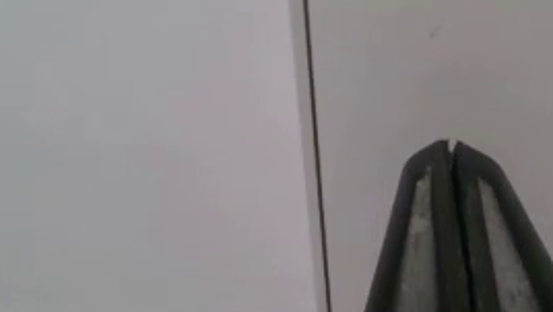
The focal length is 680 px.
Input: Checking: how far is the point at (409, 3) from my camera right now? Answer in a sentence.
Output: The estimated depth of the point at (409, 3) from the camera is 40.4 cm.
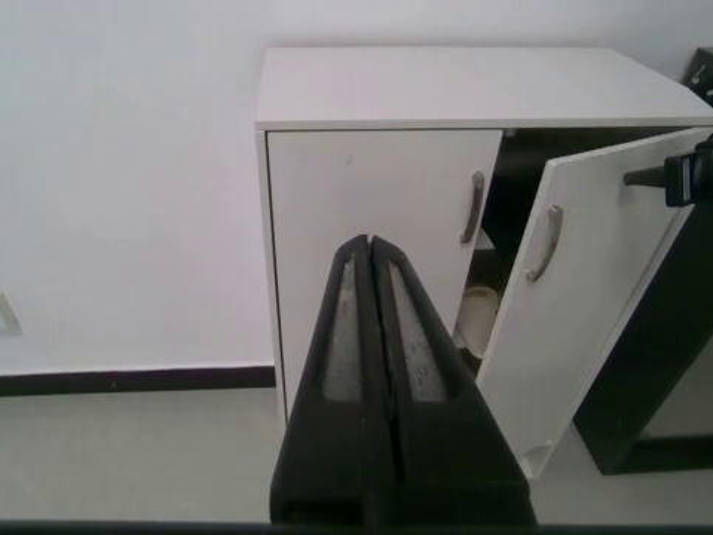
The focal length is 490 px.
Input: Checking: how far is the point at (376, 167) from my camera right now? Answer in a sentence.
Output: The estimated depth of the point at (376, 167) from the camera is 48.0 cm.
